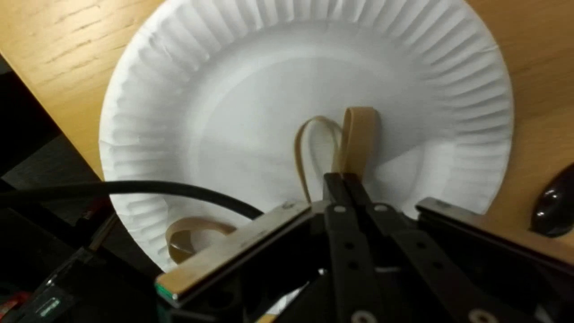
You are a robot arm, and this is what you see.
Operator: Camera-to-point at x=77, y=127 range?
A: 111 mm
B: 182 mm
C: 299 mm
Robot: B
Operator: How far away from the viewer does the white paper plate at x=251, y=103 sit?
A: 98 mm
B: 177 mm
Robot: B
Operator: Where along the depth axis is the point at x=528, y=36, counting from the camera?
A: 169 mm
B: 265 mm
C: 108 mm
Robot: A
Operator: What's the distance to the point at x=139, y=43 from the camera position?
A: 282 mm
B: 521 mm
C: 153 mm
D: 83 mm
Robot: C
